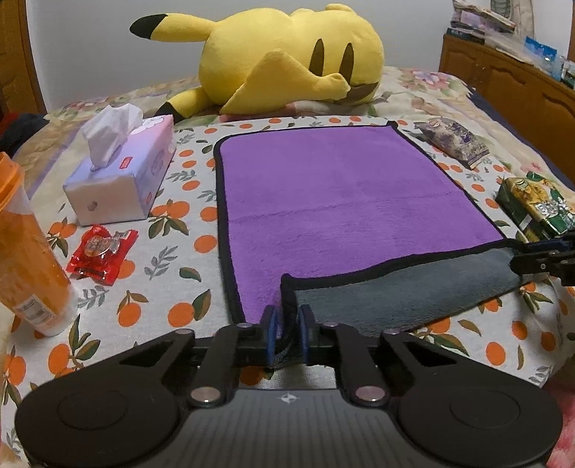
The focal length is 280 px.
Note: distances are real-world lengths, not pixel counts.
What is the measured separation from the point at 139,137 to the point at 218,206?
0.128 meters

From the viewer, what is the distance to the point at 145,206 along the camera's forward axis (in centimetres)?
25.3

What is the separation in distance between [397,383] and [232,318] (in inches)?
5.18

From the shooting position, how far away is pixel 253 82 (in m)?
0.406

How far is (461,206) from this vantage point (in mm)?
278

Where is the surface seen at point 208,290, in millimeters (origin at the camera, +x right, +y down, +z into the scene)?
(-58, 41, 199)

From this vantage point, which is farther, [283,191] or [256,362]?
[283,191]

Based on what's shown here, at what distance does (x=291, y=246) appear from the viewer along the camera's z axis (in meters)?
0.229

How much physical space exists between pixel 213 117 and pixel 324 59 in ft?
0.785

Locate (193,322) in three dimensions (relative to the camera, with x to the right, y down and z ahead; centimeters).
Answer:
(-6.5, 6.1, 17.9)

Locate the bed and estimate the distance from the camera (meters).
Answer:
(418, 84), 0.752 meters

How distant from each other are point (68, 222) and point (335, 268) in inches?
11.62

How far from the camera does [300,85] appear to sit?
424 millimetres

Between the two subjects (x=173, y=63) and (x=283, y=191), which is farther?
(x=173, y=63)

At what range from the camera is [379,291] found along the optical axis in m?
0.183

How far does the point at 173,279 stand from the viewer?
20.5cm

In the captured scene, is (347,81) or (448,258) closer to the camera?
(448,258)

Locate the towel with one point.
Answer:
(325, 189)

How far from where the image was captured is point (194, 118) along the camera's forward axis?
49.3 cm
